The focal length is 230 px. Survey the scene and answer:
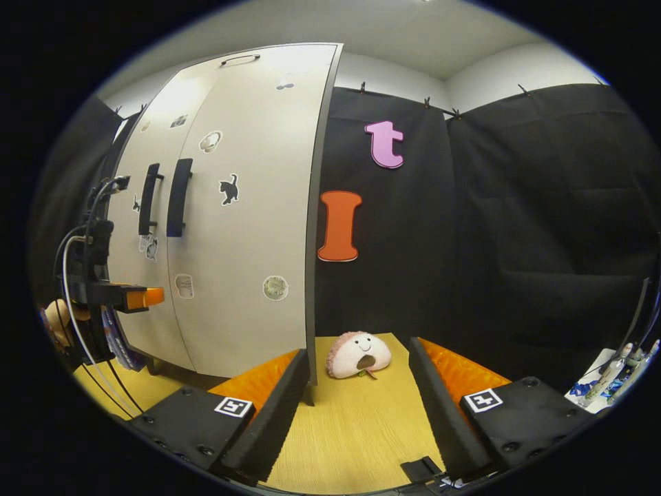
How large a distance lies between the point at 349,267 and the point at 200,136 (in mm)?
723

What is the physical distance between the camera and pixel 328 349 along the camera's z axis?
2.535 ft

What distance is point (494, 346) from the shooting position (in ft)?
2.302

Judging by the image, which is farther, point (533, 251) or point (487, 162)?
point (487, 162)

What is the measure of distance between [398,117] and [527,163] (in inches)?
26.43

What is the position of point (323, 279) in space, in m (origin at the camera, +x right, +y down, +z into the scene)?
(-0.030, 0.140, 0.864)

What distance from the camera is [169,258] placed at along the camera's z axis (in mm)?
330

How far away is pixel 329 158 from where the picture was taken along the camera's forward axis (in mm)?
859

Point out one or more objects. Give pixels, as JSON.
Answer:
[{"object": "wooden table", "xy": [352, 441]}]

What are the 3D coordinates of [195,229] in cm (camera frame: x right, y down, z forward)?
(-23.9, -3.9, 33.6)

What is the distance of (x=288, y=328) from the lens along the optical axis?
375 millimetres

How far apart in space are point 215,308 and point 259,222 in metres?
0.194

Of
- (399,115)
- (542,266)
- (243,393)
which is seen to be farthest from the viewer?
(399,115)

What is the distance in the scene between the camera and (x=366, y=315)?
0.895 m

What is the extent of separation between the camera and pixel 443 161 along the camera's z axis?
2.959 ft

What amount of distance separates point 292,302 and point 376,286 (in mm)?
581

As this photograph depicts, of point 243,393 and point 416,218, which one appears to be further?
point 416,218

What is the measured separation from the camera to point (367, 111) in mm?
893
